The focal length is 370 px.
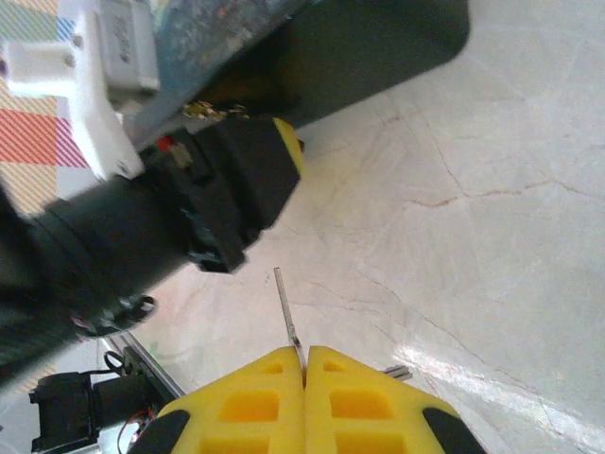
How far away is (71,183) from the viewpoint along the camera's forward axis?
0.695 metres

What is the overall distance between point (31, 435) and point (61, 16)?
0.669m

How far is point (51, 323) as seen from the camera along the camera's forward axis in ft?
0.448

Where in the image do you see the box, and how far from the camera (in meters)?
[378,47], 0.155 meters

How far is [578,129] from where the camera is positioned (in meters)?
0.139

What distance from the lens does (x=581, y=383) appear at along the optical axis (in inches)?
5.46

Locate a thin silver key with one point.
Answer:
(285, 307)

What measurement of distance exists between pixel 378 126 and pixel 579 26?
95 millimetres

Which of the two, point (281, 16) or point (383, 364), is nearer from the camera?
point (281, 16)

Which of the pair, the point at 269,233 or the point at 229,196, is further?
the point at 269,233

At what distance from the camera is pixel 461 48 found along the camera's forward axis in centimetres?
17.1

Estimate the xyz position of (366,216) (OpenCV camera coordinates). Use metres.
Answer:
(0.040, -0.007, 0.218)

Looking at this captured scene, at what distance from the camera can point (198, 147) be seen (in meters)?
0.169

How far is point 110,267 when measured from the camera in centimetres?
15.1

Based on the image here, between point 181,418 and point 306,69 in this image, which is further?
point 306,69

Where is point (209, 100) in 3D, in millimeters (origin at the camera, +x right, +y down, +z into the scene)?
(-47, -67, 195)

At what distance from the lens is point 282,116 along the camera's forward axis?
0.762 ft

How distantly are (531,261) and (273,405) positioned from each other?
0.131 m

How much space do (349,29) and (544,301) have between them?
0.132m
